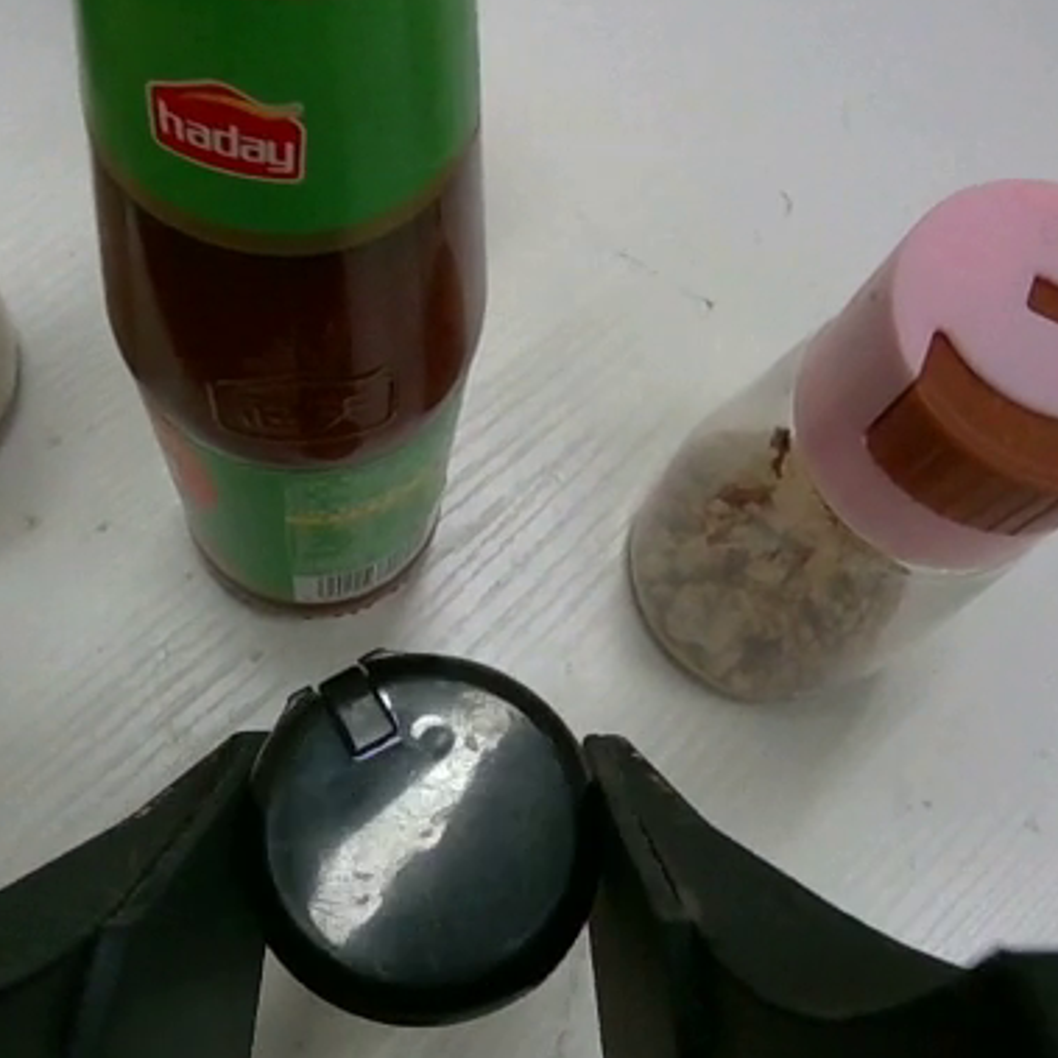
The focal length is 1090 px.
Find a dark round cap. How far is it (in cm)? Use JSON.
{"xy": [425, 875], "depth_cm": 11.9}
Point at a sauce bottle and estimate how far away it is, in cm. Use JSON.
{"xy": [277, 101], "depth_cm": 9.5}
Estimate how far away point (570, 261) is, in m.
0.26
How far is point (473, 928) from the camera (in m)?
0.12
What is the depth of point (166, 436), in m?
0.16
